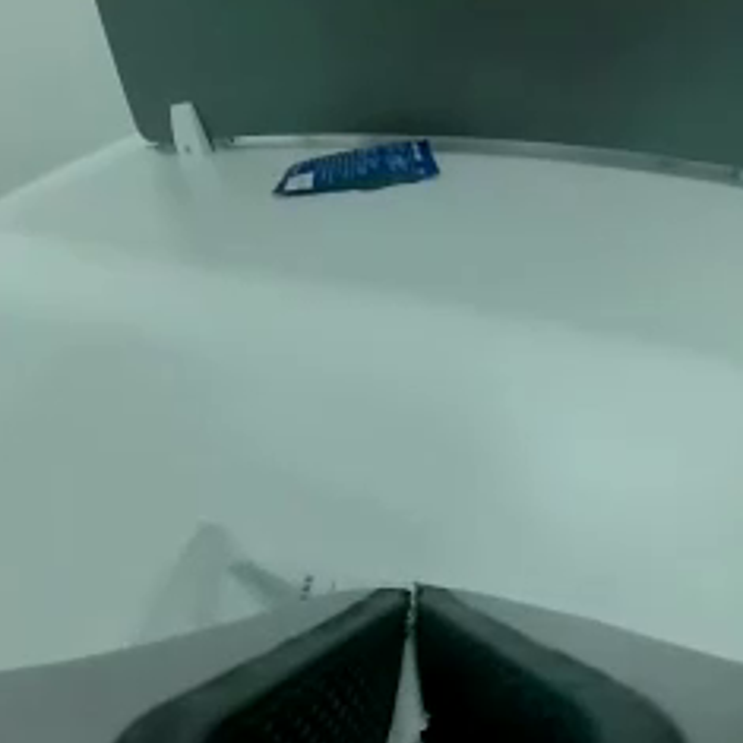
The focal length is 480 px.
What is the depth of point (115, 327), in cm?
23.1
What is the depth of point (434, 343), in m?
0.195
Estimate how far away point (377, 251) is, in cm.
25.7
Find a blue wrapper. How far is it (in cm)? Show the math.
Position in the image: (377, 162)
Edge pixels: (281, 182), (430, 157)
Size in pixels = √((430 - 281)² + (182 - 157)²) = 151 px
Actual size ≈ 11.4 cm
Distance = focal length · actual size / size in pixels = 480 · 11.4 / 151 = 36.2 cm
